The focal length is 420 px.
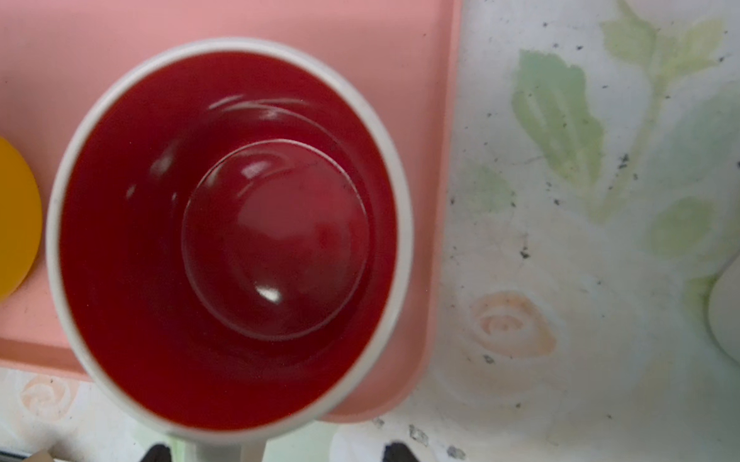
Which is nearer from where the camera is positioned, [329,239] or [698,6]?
[329,239]

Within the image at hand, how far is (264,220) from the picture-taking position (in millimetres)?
159

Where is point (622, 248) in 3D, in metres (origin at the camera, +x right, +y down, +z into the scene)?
(0.090, 0.006, 0.182)

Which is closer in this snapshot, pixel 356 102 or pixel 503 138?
pixel 356 102

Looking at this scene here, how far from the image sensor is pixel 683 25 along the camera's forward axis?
184mm

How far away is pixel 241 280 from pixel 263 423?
0.248 feet

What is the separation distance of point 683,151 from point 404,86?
103 millimetres

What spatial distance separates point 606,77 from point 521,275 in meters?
0.077

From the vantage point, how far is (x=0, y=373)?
16.2 cm

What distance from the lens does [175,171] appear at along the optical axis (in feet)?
0.438

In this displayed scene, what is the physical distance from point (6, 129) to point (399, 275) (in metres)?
0.188

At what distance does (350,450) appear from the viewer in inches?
6.85

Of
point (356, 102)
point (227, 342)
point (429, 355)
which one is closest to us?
point (356, 102)

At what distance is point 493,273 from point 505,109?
6.0 cm

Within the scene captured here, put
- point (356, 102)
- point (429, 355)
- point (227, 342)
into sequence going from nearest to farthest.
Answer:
point (356, 102) < point (227, 342) < point (429, 355)

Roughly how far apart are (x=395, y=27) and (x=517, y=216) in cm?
8.4

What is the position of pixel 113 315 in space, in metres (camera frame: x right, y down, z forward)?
(-0.068, 0.021, 0.102)

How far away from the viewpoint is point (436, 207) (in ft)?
0.560

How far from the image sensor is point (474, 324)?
177mm

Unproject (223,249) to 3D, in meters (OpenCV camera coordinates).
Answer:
(-0.058, 0.007, 0.158)

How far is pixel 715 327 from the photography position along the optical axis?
0.588ft

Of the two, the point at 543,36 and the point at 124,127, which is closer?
the point at 124,127

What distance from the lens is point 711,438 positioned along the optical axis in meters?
0.184
